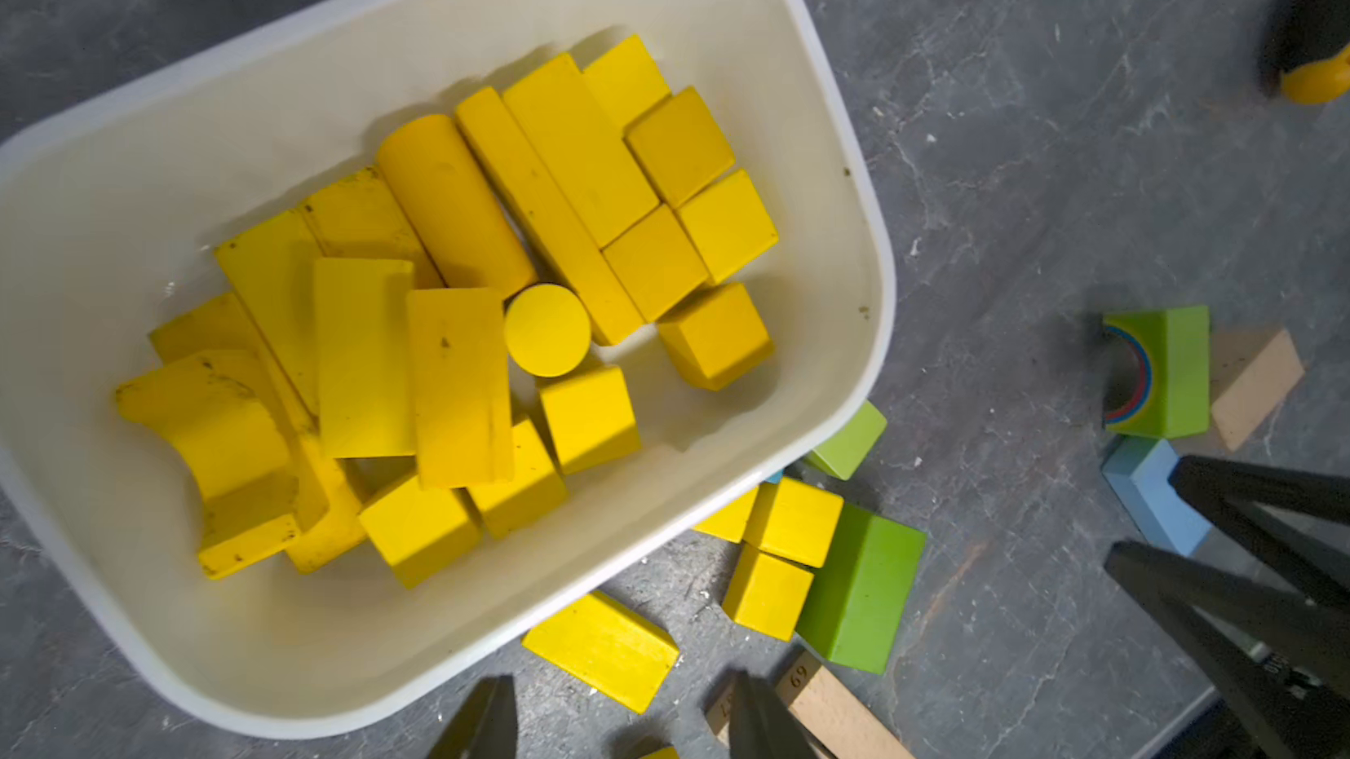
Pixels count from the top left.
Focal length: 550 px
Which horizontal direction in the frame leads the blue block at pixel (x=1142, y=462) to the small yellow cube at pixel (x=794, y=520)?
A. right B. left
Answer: B
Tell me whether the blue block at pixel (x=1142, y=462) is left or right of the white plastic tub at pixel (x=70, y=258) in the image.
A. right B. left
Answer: A
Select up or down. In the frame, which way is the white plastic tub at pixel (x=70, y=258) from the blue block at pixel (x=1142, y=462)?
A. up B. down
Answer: A
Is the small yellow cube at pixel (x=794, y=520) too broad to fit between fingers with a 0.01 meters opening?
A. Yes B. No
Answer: A
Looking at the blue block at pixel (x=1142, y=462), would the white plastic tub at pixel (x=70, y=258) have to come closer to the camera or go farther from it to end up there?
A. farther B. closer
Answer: A
